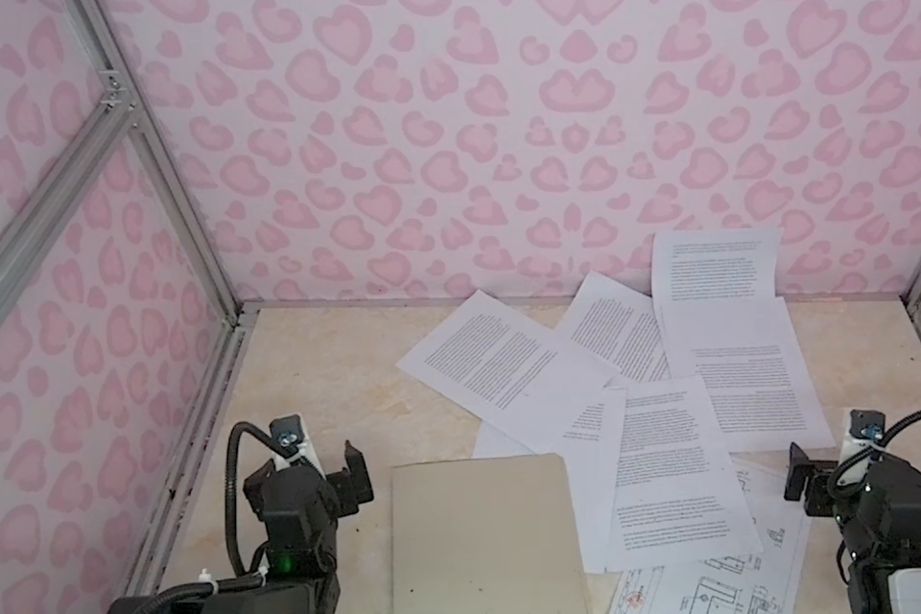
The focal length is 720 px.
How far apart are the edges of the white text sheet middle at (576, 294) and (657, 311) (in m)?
0.140
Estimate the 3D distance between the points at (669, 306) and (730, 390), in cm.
18.6
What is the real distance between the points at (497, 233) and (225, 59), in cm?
45.0
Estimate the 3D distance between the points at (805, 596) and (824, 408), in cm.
31.0
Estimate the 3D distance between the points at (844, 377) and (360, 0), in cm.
88.0
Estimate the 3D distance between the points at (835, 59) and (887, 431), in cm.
50.5
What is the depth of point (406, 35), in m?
0.922
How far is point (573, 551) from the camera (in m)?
0.939
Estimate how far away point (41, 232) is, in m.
0.765
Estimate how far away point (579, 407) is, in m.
1.090
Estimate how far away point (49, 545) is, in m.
0.839
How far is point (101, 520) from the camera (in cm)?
94.2
